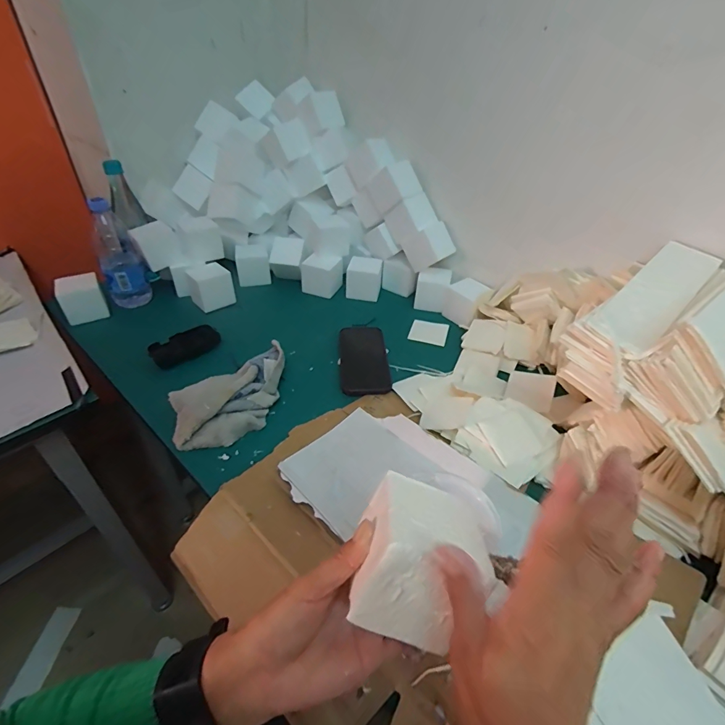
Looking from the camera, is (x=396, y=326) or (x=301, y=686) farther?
(x=396, y=326)

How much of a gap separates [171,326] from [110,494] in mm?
639

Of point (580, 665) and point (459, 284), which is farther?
point (459, 284)

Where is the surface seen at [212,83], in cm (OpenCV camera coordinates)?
(-33.2, -62.0, 89.8)

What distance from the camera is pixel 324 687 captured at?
0.258 metres

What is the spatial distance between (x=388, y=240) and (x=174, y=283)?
0.451 metres

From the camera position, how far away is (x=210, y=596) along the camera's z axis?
43.3 centimetres

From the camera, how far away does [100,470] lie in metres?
1.114

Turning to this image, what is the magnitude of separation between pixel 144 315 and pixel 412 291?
55.7cm

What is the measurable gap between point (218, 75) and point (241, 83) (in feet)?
0.215

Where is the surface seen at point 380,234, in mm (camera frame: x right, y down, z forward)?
(38, -266, 842)

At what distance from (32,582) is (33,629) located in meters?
0.114

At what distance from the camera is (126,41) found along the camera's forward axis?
0.718m

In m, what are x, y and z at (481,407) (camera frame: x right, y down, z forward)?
(0.167, 0.063, 0.565)

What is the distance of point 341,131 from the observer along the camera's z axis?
0.831m

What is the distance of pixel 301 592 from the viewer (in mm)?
260

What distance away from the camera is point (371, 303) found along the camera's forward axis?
85.5cm

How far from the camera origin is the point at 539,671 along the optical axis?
185 millimetres

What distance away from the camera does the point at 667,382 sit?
0.379m

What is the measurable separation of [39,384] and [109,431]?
1.597ft

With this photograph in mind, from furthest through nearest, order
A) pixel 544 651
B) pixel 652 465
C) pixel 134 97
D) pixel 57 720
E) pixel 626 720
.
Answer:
pixel 134 97 → pixel 652 465 → pixel 626 720 → pixel 57 720 → pixel 544 651

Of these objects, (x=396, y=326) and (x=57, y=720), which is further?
(x=396, y=326)

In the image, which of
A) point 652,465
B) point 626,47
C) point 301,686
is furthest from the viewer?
point 626,47
